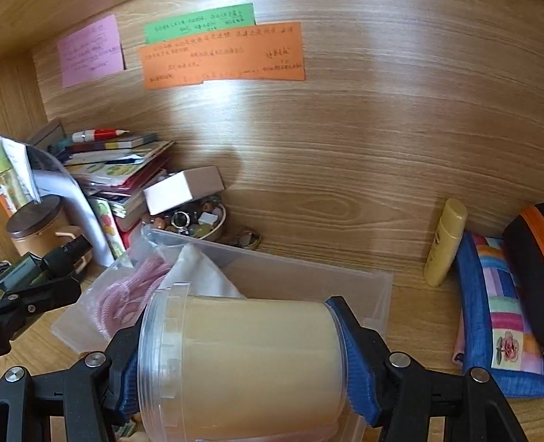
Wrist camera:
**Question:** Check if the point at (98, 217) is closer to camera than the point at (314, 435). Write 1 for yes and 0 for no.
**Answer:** 0

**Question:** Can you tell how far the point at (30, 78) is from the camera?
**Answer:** 34.5 centimetres.

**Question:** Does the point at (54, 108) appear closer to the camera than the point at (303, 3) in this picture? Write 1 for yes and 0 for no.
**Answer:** 0

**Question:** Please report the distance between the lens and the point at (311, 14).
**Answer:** 23.7 centimetres.

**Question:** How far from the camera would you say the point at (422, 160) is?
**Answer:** 28.7 centimetres.

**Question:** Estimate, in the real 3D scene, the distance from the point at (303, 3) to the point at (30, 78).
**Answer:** 47.6 centimetres.

